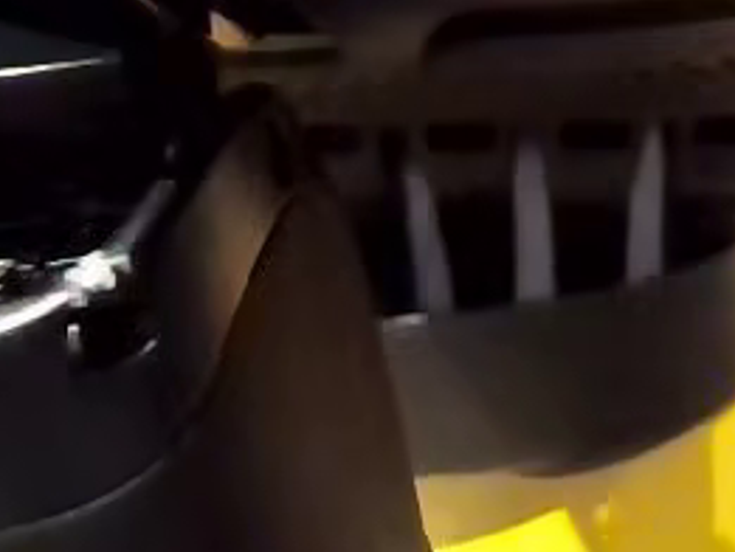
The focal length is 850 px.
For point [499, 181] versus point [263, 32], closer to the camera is point [263, 32].
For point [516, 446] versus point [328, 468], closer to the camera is point [328, 468].
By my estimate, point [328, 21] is 2.6 inches from the camera.
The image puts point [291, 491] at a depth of 2.8 inches.
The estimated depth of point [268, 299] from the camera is 2.7 inches.
